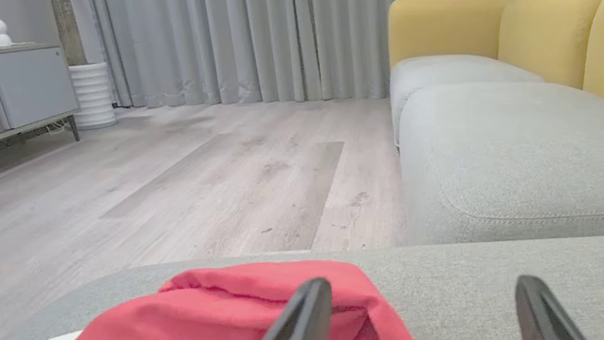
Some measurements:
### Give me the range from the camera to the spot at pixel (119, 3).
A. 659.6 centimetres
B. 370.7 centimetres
B

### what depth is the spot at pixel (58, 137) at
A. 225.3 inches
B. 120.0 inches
B

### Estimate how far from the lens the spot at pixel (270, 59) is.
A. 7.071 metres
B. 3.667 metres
B

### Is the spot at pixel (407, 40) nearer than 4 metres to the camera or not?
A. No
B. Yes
B

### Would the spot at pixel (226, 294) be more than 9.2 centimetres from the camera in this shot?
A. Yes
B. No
A

